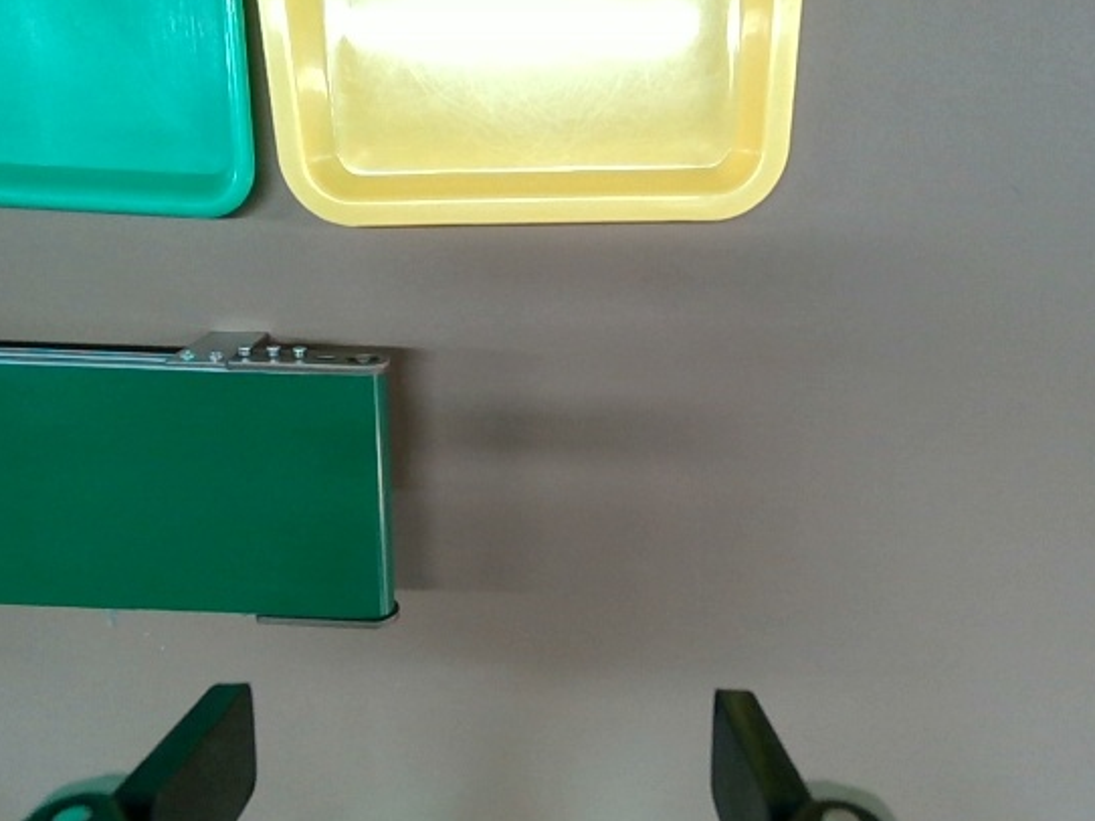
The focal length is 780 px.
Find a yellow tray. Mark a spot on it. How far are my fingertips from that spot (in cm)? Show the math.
Where the fingertips would meet: pixel (490, 708), depth ≈ 16.4 cm
Yellow tray: pixel (463, 77), depth ≈ 41.5 cm
Ahead = object depth - fingertip depth = 41.5 - 16.4 = 25.1 cm
Right of the fingertips ≈ -3.1 cm
Down from the fingertips ≈ -24.4 cm
Straight-line distance = √(ahead² + right² + down²) = √(25.1² + (-3.1)² + (-24.4)²) = 35.1 cm
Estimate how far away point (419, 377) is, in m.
0.476
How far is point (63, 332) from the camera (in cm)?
47.1
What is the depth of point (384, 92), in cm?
41.8
